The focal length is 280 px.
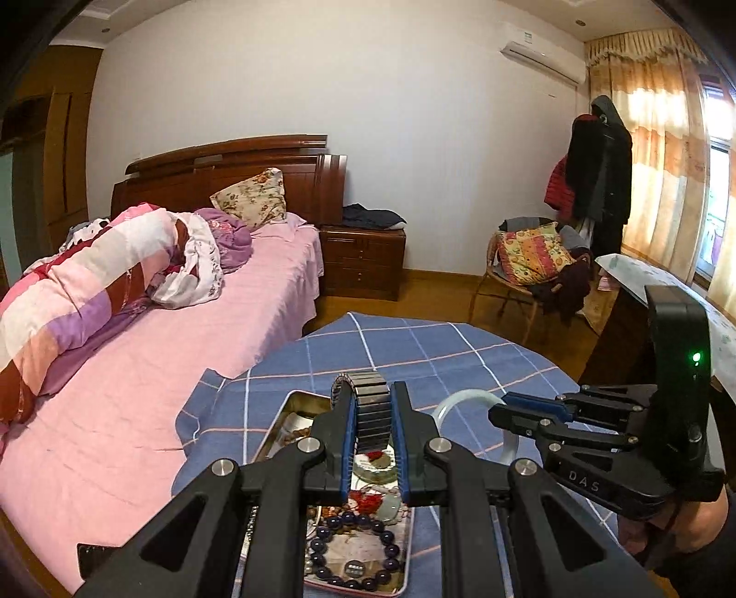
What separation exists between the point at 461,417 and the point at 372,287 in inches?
60.43

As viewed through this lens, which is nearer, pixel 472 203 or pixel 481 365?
pixel 481 365

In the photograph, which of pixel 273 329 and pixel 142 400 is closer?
pixel 142 400

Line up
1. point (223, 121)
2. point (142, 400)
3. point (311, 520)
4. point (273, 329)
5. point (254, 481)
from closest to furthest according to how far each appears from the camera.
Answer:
1. point (254, 481)
2. point (311, 520)
3. point (142, 400)
4. point (273, 329)
5. point (223, 121)

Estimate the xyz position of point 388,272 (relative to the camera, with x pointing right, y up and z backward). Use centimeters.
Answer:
(11.6, 28.8, -180.0)

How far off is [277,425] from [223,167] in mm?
1946

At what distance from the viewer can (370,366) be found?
41.8cm

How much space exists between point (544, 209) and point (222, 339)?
2.508 m

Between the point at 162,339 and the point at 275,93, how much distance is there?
1853 millimetres

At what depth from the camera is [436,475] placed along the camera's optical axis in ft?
0.224

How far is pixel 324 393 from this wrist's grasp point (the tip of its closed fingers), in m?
0.252

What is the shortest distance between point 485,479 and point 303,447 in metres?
0.053

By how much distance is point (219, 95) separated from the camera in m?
1.393

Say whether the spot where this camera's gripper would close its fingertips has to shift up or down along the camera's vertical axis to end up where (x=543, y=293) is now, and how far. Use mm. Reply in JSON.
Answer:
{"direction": "up", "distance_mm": 153}

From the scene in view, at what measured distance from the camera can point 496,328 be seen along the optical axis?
1.683 m

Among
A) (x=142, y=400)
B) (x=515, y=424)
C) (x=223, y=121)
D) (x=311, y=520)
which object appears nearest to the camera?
(x=515, y=424)

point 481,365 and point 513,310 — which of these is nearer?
point 481,365

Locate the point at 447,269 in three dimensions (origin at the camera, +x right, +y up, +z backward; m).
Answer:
(0.637, 0.396, -2.270)

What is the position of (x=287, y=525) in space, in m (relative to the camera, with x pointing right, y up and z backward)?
(-0.018, -0.044, -0.047)

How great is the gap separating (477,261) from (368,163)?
1189 mm

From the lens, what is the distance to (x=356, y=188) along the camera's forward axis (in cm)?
190.0

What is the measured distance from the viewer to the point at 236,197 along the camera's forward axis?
147.7cm

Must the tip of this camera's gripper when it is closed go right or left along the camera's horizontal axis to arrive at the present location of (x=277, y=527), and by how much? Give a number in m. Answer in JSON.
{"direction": "left", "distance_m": 0.020}

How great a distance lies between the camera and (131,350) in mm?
561

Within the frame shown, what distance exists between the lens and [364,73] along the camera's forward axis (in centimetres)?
144.1

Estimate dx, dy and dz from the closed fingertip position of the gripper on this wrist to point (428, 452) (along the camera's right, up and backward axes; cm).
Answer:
(1.7, -0.4, 5.6)

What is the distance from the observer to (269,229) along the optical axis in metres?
1.485
